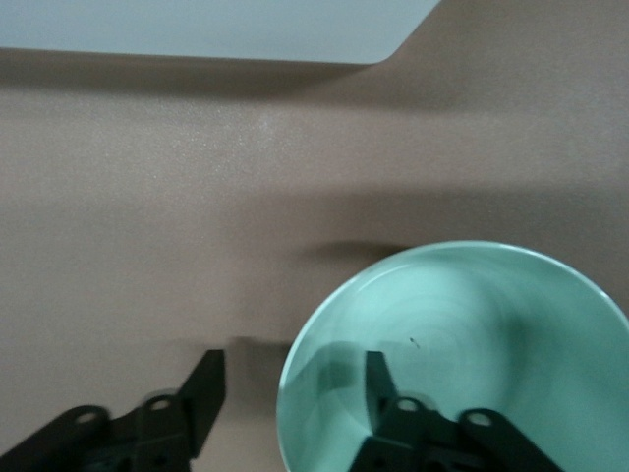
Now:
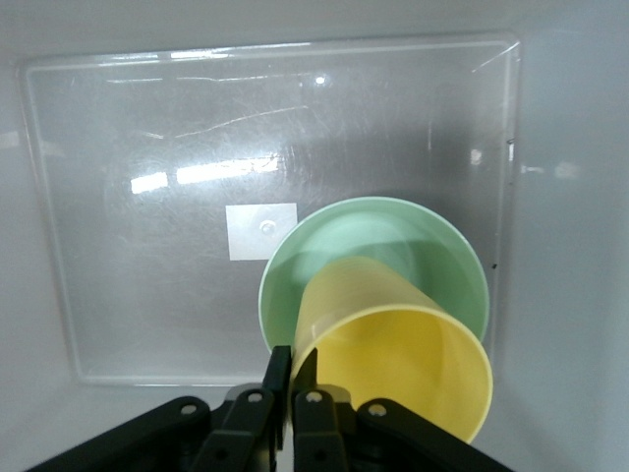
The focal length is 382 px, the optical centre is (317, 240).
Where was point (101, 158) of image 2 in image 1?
out of view
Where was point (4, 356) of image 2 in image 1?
out of view
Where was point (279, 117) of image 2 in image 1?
out of view
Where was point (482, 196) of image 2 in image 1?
out of view
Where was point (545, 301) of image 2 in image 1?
out of view
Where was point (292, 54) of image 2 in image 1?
out of view
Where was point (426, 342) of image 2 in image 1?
out of view
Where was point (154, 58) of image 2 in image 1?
out of view
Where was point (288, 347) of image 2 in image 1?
on the gripper
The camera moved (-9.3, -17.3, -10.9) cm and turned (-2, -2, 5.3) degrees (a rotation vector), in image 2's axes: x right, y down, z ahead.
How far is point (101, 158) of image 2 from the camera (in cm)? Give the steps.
In image 1: out of view, so can't triangulate
Depth ≈ 23.8 cm
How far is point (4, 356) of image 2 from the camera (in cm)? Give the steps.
In image 1: out of view, so can't triangulate
Depth ≈ 22.3 cm
